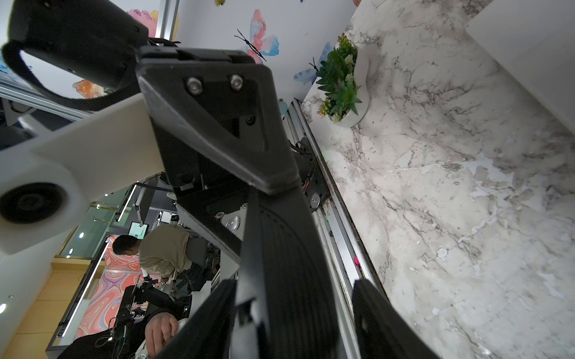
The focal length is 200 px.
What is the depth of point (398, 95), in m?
0.325
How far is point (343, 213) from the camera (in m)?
0.360
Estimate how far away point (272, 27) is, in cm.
55.1
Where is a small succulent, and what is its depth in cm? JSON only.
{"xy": [336, 80], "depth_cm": 37.3}
